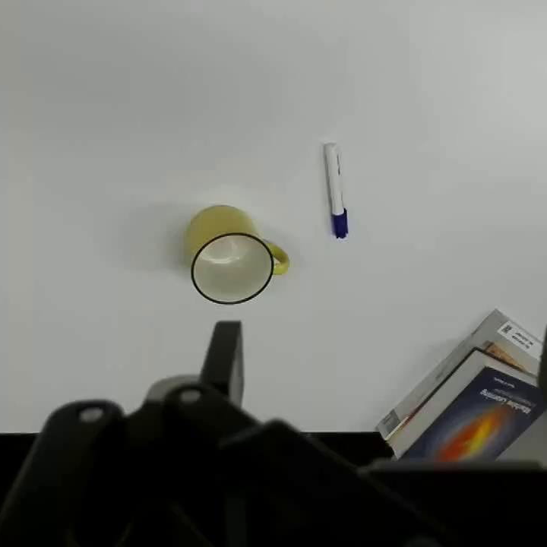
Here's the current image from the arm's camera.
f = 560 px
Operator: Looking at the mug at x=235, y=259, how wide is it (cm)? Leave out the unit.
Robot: 12.0
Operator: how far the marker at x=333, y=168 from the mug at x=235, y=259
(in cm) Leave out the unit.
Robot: 17.0
